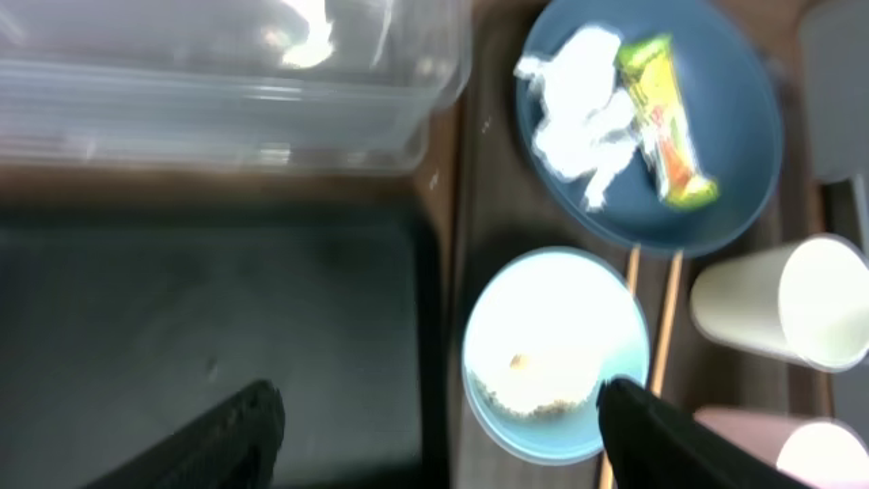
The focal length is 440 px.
<question>Does a rightward nudge carry the yellow-green snack wrapper away from the centre or toward the centre of the image?</question>
<answer>Away from the centre</answer>
<question>If the robot shifts sideways to the camera's right, does it go away from or toward the cup?</question>
<answer>Toward</answer>
<question>If the gripper ignored the item closer to the image's top edge, which of the cup or the yellow-green snack wrapper would it pick?</question>
<answer>The cup</answer>
